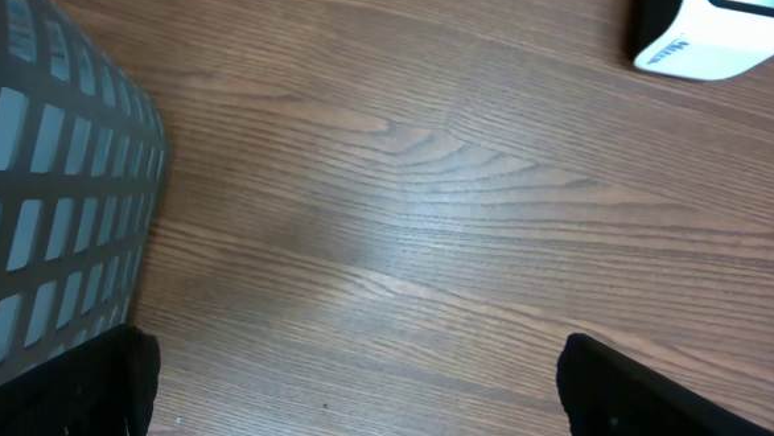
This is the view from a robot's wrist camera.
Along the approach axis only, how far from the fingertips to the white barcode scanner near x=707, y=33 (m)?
Roughly 0.259 m.
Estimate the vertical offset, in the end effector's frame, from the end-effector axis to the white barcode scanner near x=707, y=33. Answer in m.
Go 0.045 m up.
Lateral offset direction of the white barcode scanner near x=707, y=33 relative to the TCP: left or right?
Right for the white barcode scanner near x=707, y=33.
